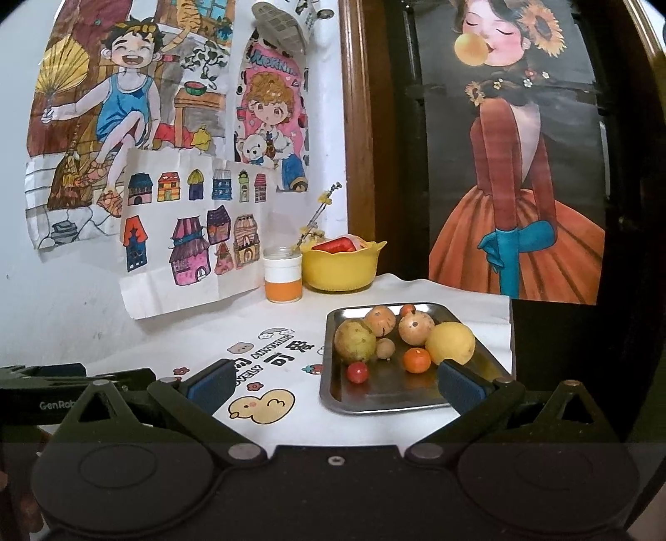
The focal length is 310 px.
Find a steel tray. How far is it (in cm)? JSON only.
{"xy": [389, 389], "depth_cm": 32.4}
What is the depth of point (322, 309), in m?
0.60
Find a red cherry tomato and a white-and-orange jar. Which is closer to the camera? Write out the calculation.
Red cherry tomato: at (357, 371), depth ≈ 33.6 cm
White-and-orange jar: at (283, 276), depth ≈ 62.8 cm
Depths: 33.6 < 62.8
Closer to the camera: red cherry tomato
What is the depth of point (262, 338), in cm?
47.1
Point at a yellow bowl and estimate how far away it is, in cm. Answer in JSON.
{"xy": [343, 271], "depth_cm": 66.3}
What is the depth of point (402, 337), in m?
0.42
